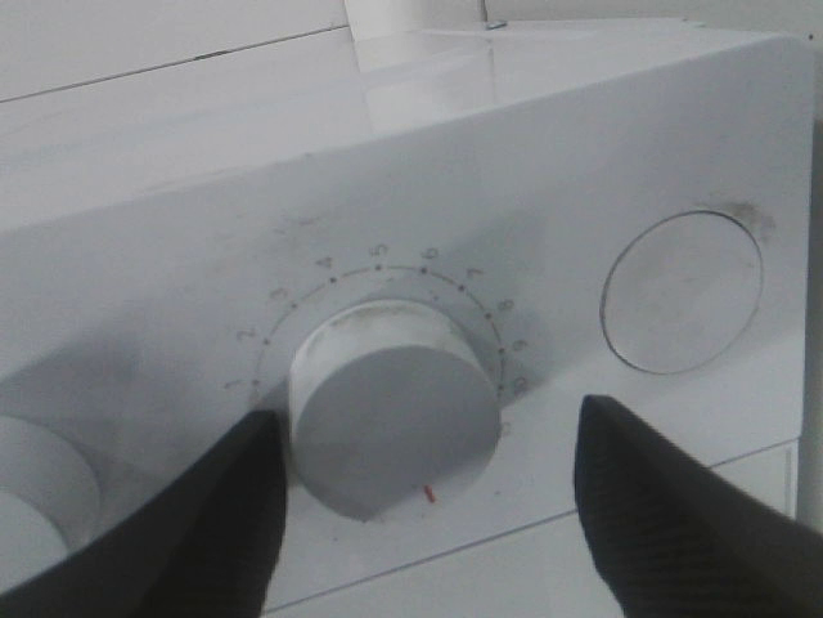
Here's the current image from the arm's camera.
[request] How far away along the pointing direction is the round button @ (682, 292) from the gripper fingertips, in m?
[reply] 0.017 metres
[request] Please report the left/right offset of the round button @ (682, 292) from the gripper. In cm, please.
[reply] 5.4 centimetres right
